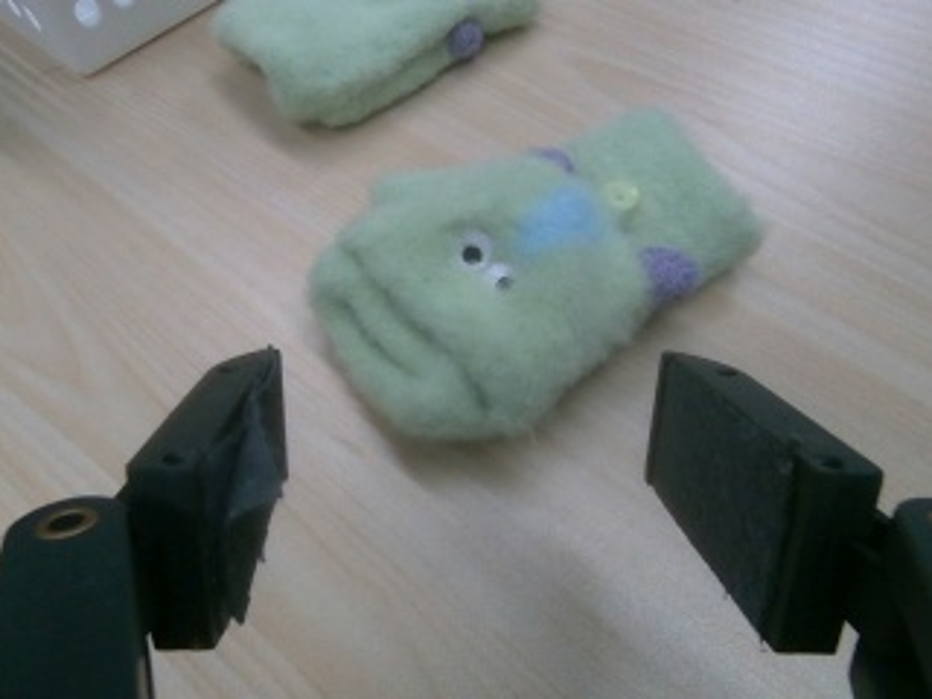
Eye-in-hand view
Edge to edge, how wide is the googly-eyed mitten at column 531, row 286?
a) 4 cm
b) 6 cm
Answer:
b
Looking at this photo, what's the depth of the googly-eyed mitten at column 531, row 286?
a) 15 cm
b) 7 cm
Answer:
a
